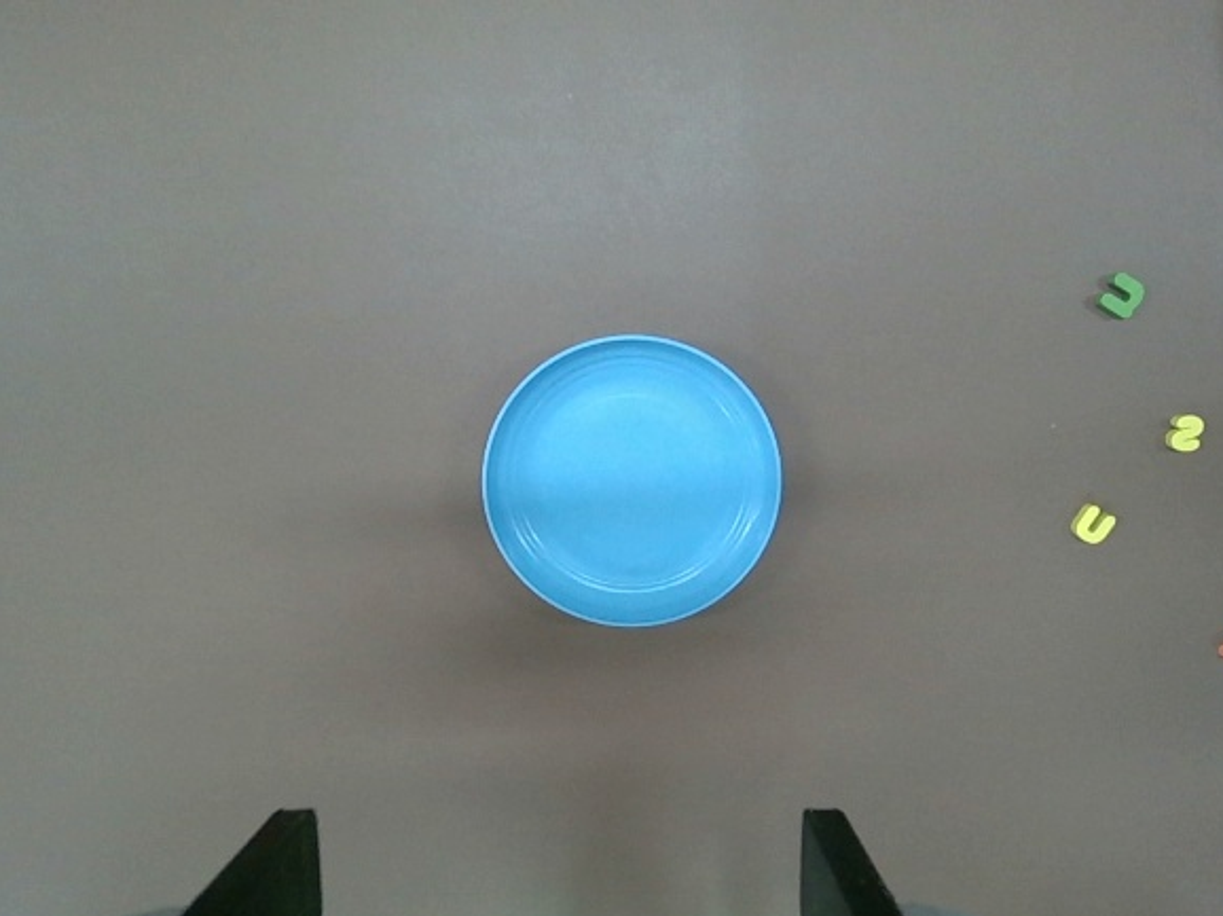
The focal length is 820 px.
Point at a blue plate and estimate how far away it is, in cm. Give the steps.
Location: (633, 479)
Endpoints: (481, 481), (781, 481)
Span in pixels = 781 - 481 = 300 px
Actual span ~ 19.8 cm
Distance = focal length * actual span / span in pixels = 820 * 19.8 / 300 = 54.1 cm
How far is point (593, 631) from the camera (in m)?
0.592
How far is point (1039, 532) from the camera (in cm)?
57.5
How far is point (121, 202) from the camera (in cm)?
51.8
